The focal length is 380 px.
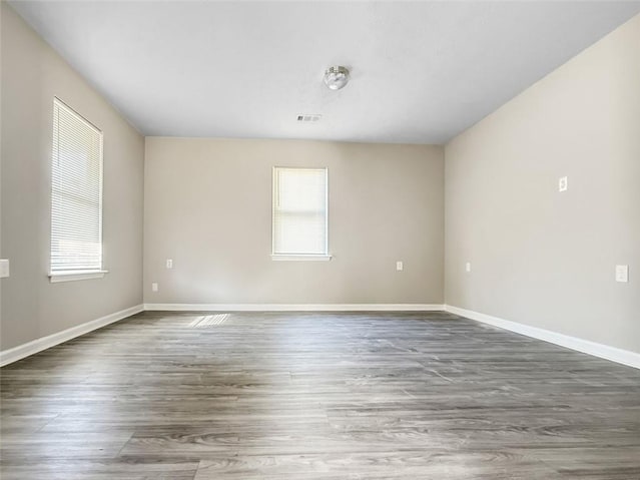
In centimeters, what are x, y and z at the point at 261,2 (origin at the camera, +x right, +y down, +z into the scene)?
(-37, -151, 243)

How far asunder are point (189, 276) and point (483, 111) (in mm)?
4144

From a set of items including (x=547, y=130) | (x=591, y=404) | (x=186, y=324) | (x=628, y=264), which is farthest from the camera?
(x=186, y=324)

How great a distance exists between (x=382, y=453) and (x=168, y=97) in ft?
12.3

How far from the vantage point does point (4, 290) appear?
8.11ft

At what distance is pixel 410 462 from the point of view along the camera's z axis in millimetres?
1312

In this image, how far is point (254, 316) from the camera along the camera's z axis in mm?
4696

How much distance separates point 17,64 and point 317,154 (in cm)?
340

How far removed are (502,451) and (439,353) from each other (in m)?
1.48

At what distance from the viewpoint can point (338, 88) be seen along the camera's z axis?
349cm

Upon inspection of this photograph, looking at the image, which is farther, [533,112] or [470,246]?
[470,246]

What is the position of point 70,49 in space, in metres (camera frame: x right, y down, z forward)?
(-1.96, -1.50, 3.00)

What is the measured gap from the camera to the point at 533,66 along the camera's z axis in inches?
126

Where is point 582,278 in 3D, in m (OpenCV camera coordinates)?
(2.05, 0.30, 2.98)

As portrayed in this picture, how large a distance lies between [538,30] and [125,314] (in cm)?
483

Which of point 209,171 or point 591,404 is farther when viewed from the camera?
point 209,171

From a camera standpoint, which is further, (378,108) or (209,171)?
(209,171)

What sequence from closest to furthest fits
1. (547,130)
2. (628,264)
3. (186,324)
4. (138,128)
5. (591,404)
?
(591,404)
(628,264)
(547,130)
(186,324)
(138,128)

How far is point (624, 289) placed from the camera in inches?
104

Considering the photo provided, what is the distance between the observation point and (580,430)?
1561 millimetres

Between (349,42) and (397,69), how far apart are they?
60 cm

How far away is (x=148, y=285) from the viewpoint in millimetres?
5104

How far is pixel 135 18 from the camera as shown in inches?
102
